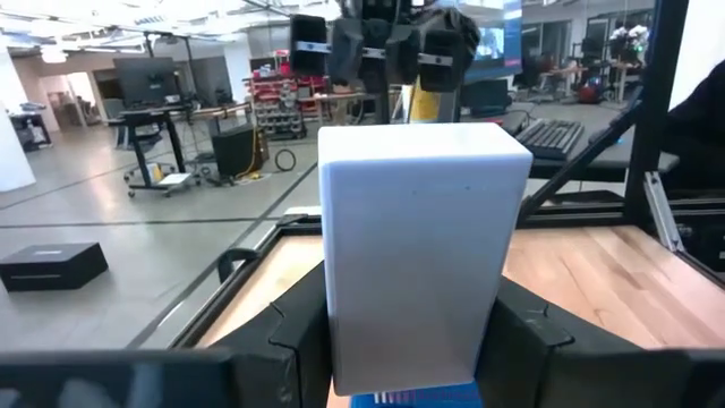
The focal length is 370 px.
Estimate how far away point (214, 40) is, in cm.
491.8
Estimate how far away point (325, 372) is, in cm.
7.9
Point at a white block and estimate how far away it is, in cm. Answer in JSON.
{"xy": [424, 181], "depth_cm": 6.0}
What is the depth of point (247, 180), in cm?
455.5
